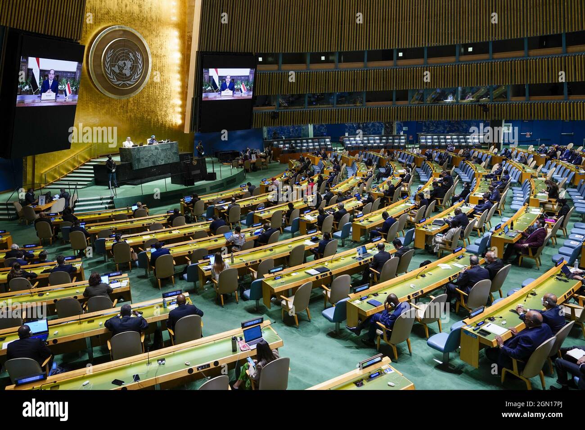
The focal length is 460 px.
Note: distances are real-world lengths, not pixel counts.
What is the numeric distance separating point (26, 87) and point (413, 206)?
13.1 m

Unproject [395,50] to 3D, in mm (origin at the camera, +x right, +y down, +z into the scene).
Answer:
(6529, -10398, 28828)

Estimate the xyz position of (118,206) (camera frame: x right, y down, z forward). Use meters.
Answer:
(-6.79, -0.34, 17.75)

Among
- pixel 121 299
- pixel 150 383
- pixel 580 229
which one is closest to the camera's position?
pixel 150 383

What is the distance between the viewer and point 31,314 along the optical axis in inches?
313

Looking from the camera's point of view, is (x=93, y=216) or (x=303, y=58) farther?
(x=303, y=58)

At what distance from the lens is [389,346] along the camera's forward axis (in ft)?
24.6

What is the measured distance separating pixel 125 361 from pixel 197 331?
1537 mm

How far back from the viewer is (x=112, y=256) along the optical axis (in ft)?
40.0

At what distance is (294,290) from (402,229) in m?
5.15

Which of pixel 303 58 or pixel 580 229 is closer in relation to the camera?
pixel 580 229

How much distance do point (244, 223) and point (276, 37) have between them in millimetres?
16189

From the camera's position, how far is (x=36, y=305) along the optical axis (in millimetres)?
7949

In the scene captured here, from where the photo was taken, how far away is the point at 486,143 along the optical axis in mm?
29062

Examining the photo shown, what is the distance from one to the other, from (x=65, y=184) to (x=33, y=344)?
1583 centimetres

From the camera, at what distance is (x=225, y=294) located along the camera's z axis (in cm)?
987

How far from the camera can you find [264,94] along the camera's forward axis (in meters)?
29.0

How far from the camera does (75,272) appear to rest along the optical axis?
9859 millimetres

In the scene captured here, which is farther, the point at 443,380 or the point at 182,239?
the point at 182,239

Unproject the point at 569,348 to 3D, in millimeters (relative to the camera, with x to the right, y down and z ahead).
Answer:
(3757, 1807, 6176)

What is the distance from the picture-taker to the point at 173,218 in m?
13.7

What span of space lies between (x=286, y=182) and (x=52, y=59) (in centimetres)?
988

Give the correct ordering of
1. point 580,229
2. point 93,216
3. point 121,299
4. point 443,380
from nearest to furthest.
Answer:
point 443,380 < point 121,299 < point 580,229 < point 93,216
